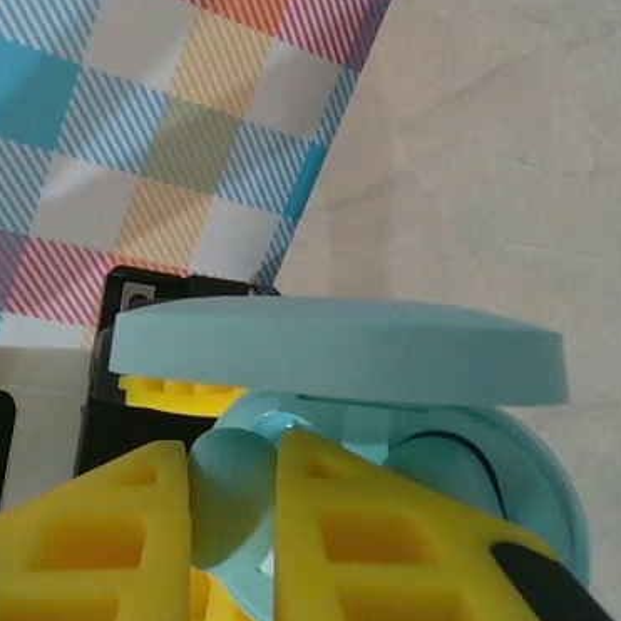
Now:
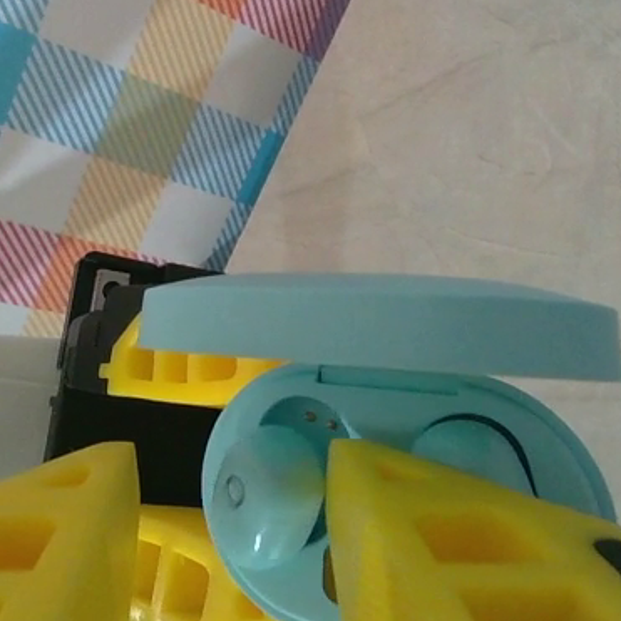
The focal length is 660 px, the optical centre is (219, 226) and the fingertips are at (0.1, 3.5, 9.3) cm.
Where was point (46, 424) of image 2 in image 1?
[76, 431]
